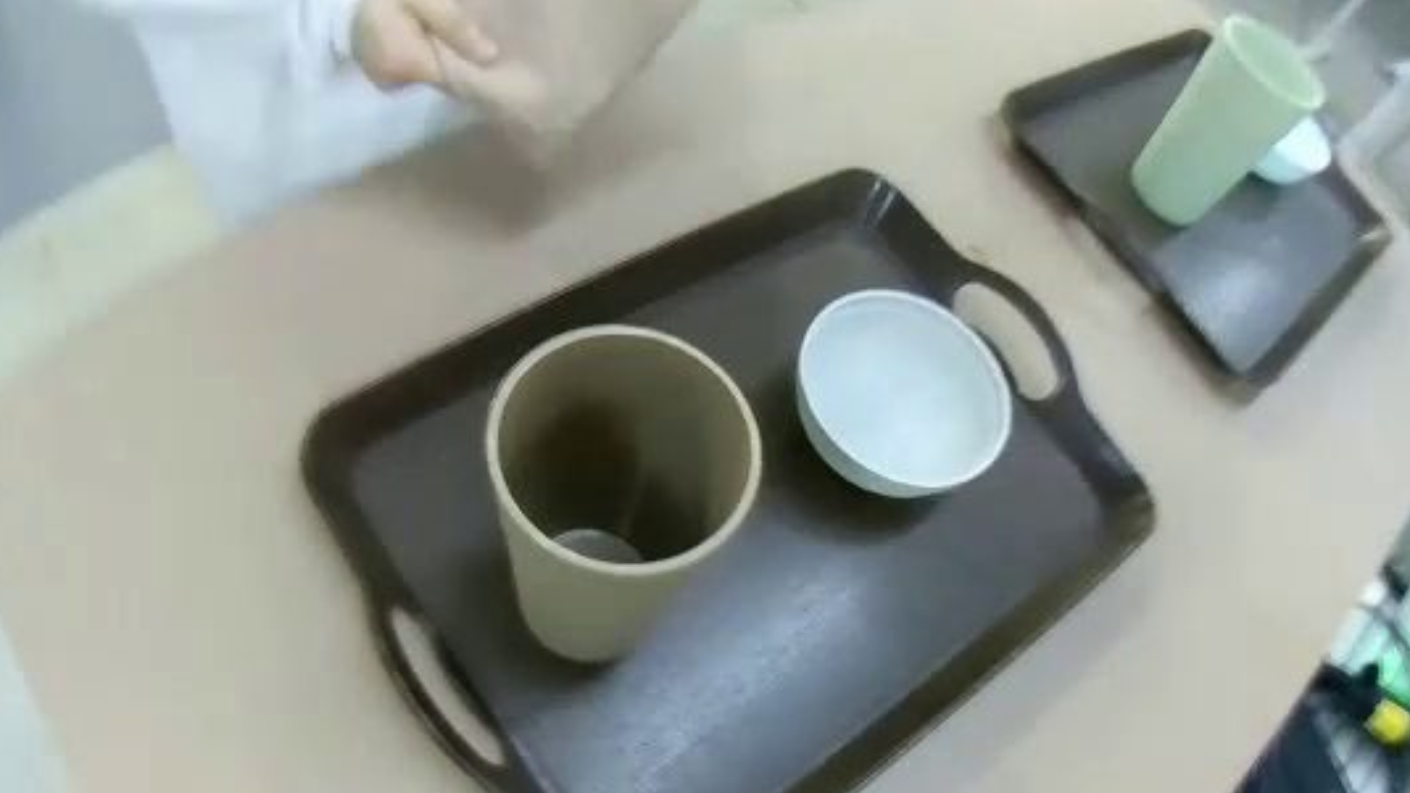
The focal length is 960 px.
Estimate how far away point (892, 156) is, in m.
0.61
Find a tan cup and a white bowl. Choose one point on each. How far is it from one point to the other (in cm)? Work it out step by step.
Tan cup: pixel (625, 449), depth ≈ 38.5 cm
White bowl: pixel (905, 412), depth ≈ 51.6 cm
Offset across the image ≈ 14.6 cm
Depth offset = 51.6 - 38.5 = 13.1 cm
Distance = √(offset across the image² + depth offset²) = √(14.6² + 13.1²) = 19.6 cm
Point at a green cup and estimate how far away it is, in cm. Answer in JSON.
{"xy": [1253, 88], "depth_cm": 51.6}
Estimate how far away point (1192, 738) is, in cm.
49.0
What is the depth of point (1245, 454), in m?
0.58
